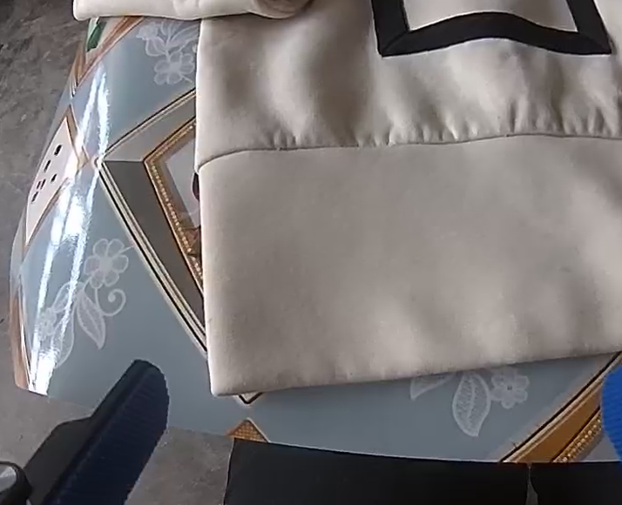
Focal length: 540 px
please estimate depth for the spot at pixel [521, 217]
a: 184 mm
b: 120 mm
Answer:
a: 184 mm
Can you see whether the spot at pixel [91, 295] or the spot at pixel [369, 357] is farther from the camera?
a: the spot at pixel [91, 295]
b: the spot at pixel [369, 357]
Answer:
a: the spot at pixel [91, 295]
Depth reading at the spot at pixel [456, 210]?
a: 283 mm
b: 189 mm
c: 126 mm
Answer:
b: 189 mm
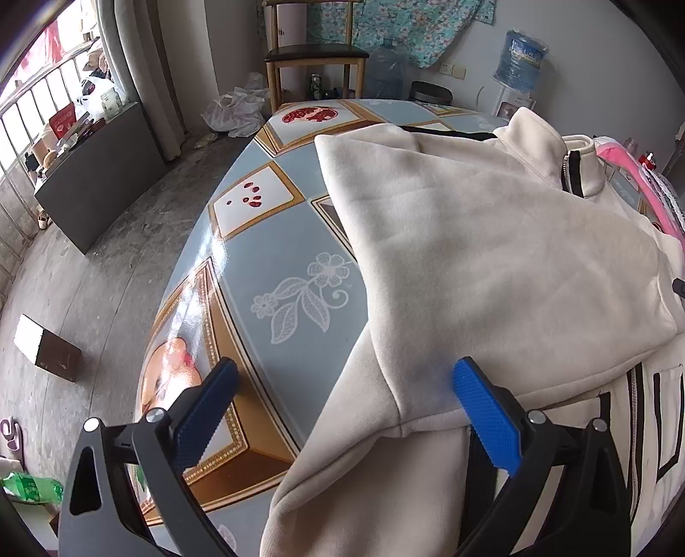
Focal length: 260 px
please estimate depth for the spot at pixel [419, 151]
a: 277 mm
b: 184 mm
Answer:
b: 184 mm
Can you see whether the spot at pixel [502, 300] or the spot at pixel [274, 432] is farther from the camera?
a: the spot at pixel [502, 300]
b: the spot at pixel [274, 432]
Answer:
a: the spot at pixel [502, 300]
Depth reading at the spot at pixel [559, 382]?
a: 100 mm
b: 179 mm
Answer:
a: 100 mm
